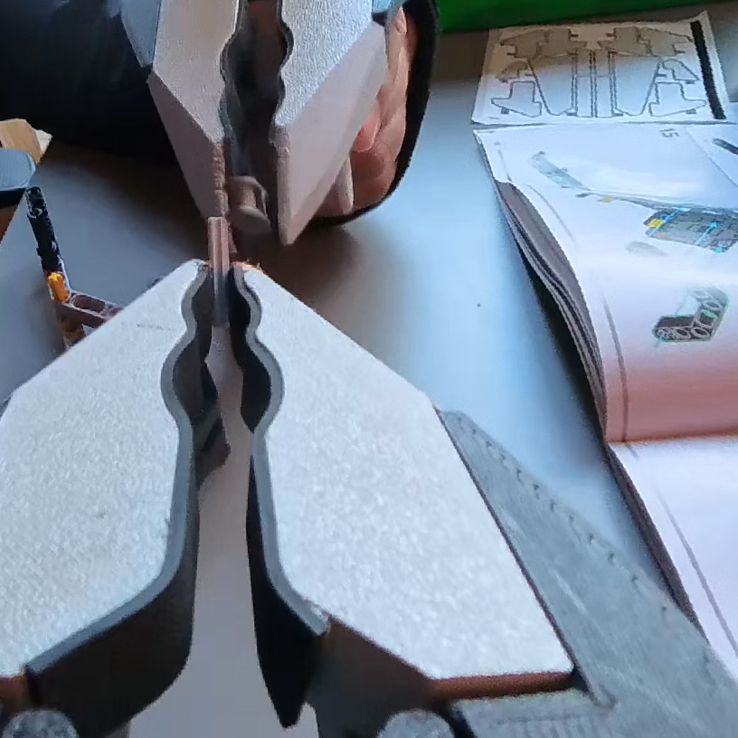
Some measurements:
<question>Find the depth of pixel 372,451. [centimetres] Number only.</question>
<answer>9.1</answer>
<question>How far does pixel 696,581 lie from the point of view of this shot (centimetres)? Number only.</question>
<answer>20.0</answer>
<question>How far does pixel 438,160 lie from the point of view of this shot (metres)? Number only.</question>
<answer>0.347</answer>
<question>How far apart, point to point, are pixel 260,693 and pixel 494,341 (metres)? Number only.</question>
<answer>0.140</answer>
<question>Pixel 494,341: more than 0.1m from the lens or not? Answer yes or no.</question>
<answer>Yes</answer>
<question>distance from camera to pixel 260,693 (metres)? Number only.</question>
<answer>0.179</answer>
